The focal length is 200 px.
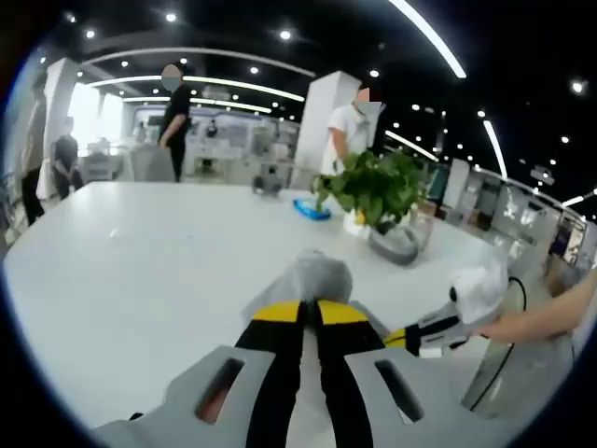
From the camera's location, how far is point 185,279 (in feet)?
1.007

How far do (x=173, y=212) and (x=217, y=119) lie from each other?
5392 millimetres

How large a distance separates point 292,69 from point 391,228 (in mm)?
4276

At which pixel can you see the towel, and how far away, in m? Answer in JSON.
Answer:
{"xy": [312, 275], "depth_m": 0.130}

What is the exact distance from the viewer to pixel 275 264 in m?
0.434

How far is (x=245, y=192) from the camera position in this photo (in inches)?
38.75

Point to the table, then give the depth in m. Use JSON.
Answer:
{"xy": [140, 271], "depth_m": 0.276}

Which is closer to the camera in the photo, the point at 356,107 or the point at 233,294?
the point at 233,294

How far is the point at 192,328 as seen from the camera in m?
0.217

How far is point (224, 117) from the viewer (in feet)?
15.575

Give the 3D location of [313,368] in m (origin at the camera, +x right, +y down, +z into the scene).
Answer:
(0.011, 0.195, 0.203)

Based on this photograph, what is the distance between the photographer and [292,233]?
0.615 metres

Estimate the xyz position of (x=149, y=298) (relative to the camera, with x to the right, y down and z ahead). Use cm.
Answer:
(-25.8, 13.3, 23.2)

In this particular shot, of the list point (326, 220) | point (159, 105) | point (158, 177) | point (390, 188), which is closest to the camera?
point (390, 188)

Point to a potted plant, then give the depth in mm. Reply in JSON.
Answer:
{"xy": [373, 187], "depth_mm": 576}

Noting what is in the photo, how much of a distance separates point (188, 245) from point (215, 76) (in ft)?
17.489

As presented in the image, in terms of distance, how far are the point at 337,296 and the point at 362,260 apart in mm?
428

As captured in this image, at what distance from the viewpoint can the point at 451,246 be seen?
794 millimetres

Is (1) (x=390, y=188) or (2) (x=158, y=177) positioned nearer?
(1) (x=390, y=188)

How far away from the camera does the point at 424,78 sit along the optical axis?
248.5cm
